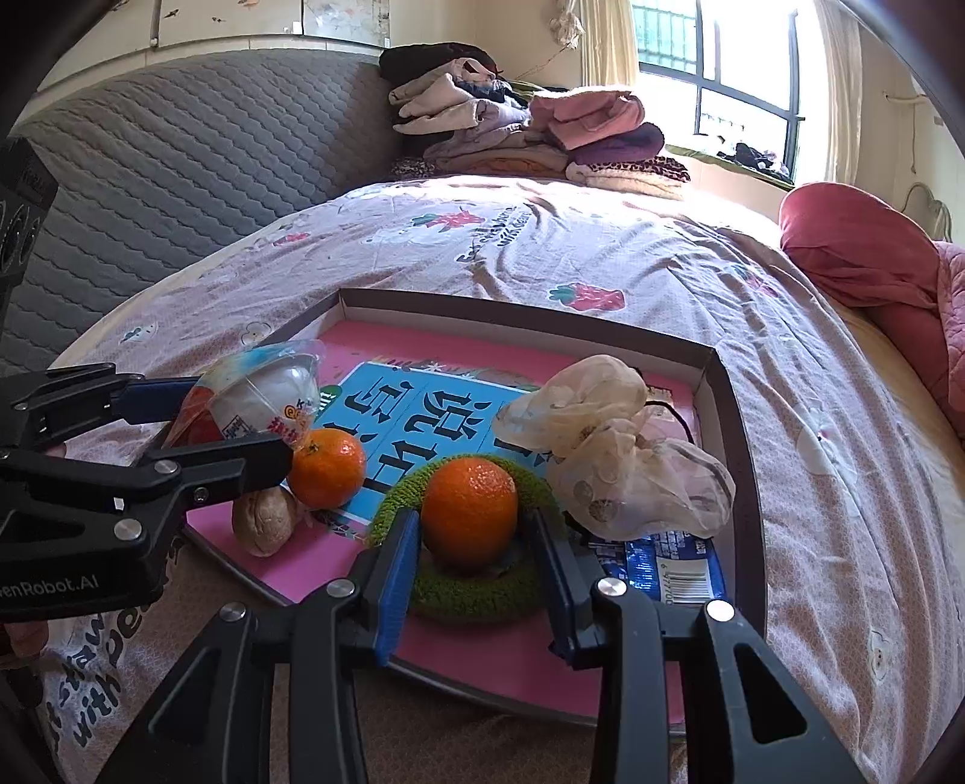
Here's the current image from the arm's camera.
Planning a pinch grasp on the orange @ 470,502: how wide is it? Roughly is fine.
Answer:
~3 cm.
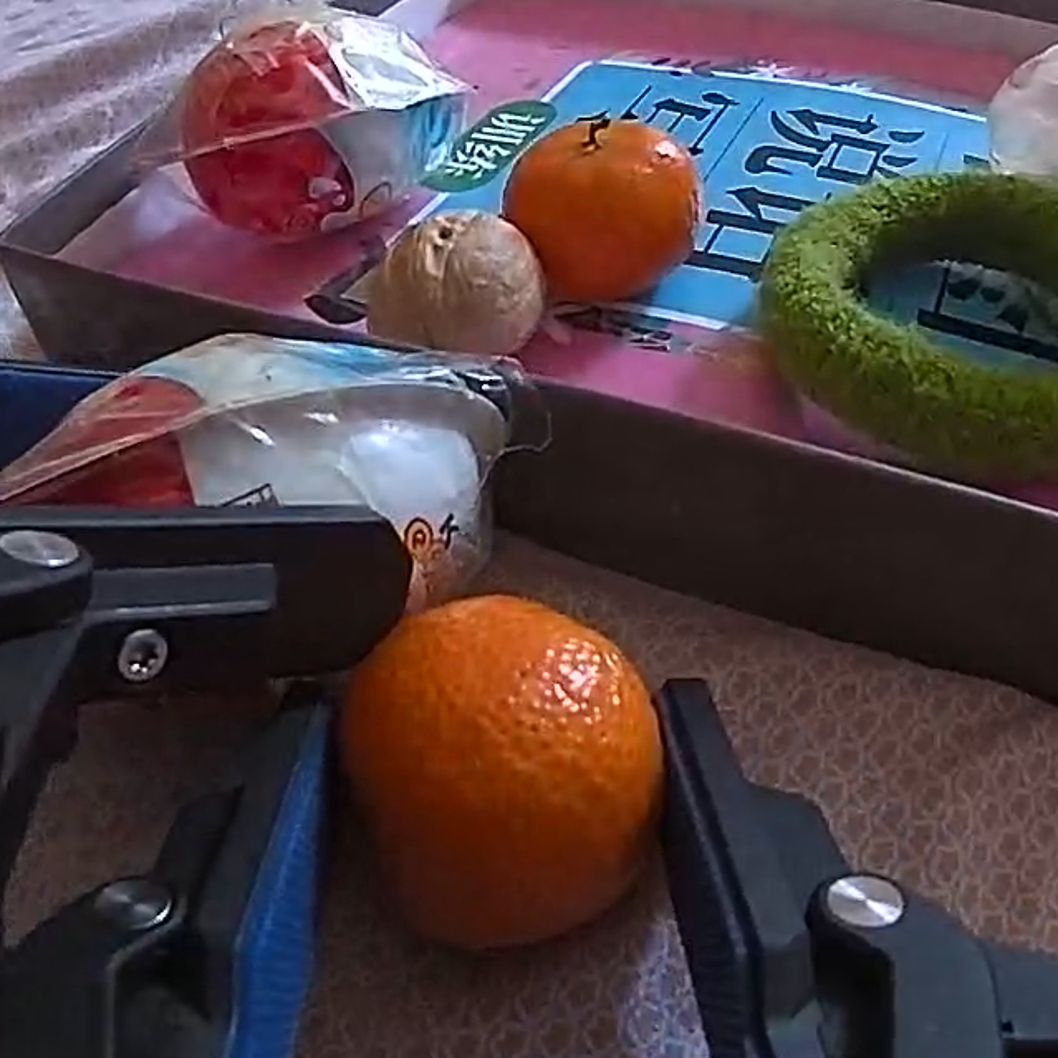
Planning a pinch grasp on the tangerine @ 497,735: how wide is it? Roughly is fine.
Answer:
~3 cm.
